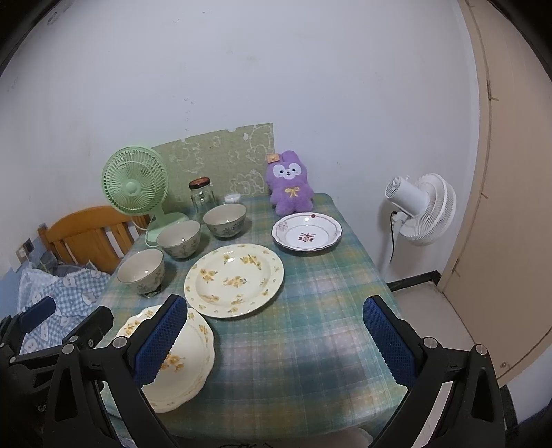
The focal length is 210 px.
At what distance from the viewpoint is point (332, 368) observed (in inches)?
10.31

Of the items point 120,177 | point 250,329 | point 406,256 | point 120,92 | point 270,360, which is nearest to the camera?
point 270,360

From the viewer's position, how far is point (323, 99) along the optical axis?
0.607m

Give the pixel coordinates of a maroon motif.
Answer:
[307, 236]

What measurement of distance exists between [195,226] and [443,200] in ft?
2.564

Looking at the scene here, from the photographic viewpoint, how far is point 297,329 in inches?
13.00

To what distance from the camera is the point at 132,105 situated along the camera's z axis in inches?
21.18

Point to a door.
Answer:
[511,207]

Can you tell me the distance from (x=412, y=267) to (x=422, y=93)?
968 millimetres

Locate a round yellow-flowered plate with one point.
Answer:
(234, 280)

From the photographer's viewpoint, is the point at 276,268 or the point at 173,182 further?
the point at 173,182

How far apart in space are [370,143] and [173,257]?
779 millimetres

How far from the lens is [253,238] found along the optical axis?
22.72 inches

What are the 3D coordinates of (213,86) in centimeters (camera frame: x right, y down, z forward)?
(-20.5, -49.9, 55.7)

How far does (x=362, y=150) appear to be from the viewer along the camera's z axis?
0.712 m

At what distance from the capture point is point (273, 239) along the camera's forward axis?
0.562 meters

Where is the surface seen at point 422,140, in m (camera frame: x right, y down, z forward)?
(0.630, -0.410, 0.680)

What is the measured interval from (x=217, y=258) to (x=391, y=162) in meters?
0.750

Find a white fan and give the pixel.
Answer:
[421, 209]

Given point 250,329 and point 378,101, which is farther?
point 378,101

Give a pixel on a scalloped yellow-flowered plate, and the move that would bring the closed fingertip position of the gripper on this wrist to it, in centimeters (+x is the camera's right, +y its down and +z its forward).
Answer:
(186, 358), offset (-14.5, 16.5, 15.6)

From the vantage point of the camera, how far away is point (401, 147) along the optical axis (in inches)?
27.62
